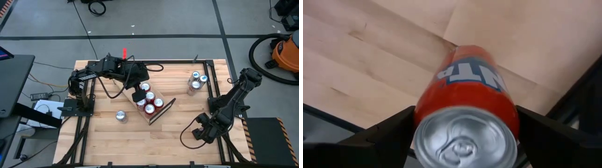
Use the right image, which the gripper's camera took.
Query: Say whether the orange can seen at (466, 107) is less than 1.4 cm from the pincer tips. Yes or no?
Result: No.
